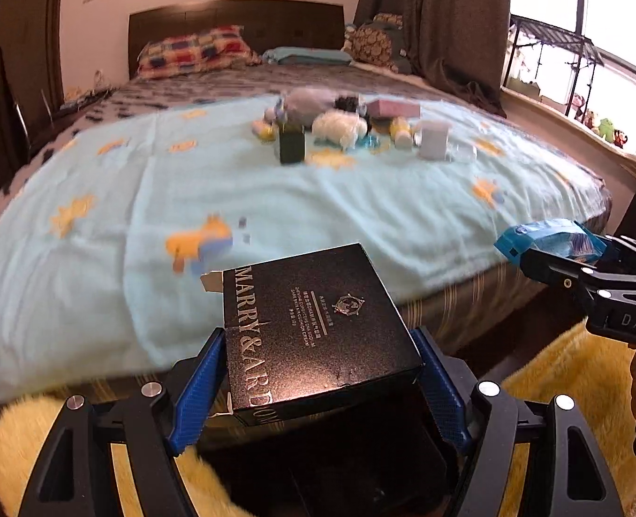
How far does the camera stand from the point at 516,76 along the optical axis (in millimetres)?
1168

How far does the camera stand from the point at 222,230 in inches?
7.74

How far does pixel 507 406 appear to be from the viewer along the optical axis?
58 mm

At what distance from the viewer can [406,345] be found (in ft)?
0.321

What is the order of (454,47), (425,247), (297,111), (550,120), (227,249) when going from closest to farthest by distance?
(227,249) → (425,247) → (297,111) → (550,120) → (454,47)

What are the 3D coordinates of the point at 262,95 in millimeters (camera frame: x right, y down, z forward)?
(-133, -390, 603)

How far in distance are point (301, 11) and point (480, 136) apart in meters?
1.821

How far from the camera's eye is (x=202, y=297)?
0.163m

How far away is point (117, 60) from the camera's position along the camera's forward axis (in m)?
1.163

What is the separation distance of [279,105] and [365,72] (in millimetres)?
1382

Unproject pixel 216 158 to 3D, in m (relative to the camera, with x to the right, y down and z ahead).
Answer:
(-0.113, -0.111, 0.294)

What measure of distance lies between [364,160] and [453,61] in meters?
1.363

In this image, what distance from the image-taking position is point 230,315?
11.1cm

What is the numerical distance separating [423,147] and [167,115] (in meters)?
0.491

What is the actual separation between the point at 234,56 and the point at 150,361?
160.8 cm

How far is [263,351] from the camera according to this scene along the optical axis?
0.099 metres

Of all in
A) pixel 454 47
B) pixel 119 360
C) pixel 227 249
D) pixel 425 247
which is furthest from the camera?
pixel 454 47

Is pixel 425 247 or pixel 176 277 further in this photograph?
pixel 425 247

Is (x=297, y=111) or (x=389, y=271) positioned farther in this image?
(x=297, y=111)

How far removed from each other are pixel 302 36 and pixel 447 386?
2.148 meters

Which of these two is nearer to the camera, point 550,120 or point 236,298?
point 236,298

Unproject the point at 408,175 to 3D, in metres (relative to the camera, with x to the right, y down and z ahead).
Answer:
(0.093, -0.085, 0.279)

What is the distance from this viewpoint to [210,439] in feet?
0.721
